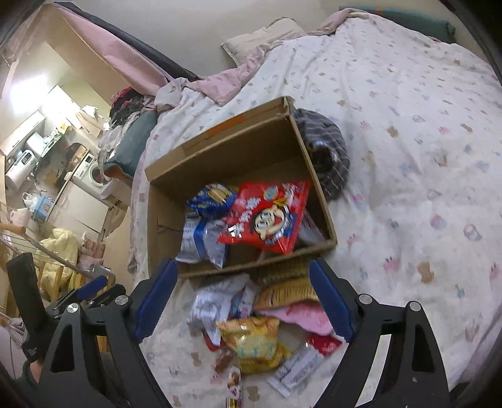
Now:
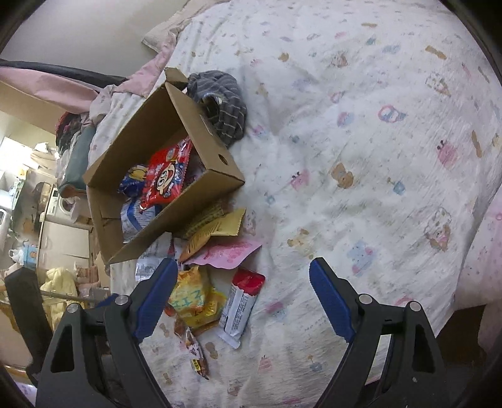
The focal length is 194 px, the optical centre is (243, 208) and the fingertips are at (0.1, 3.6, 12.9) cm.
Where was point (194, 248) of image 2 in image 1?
[278, 302]
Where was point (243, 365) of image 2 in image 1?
out of view
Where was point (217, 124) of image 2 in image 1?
[324, 179]
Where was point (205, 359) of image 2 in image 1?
[242, 399]
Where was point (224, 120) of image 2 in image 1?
[333, 178]
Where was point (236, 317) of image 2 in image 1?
[301, 372]
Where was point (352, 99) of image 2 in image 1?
[446, 206]
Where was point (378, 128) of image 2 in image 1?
[461, 242]
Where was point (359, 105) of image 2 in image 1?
[452, 214]
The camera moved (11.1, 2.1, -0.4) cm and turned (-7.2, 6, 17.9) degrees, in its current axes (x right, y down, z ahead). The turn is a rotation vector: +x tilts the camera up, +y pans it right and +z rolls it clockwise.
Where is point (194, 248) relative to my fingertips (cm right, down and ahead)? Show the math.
In image 1: (278, 302)
Lens distortion: too large to triangulate
Depth ≈ 23.4 cm
Right of the camera ≈ -6.2 cm
Down from the camera ≈ 5.0 cm
Offset = (right, down, depth) - fingertips = (-6.2, 5.0, 23.4) - (0.1, 3.6, 12.9) = (-6.3, 1.4, 10.5) cm
Is that point where the fingertips would close? no
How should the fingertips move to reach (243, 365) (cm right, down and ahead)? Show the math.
In image 1: out of view, so can't triangulate
Depth ≈ 17.8 cm
Right of the camera ≈ 0.1 cm
Down from the camera ≈ 18.9 cm
Offset = (right, down, depth) - fingertips = (0.1, 18.9, 17.8) - (0.1, 3.6, 12.9) = (0.0, 15.3, 4.9) cm
Is that point where the fingertips would close? no
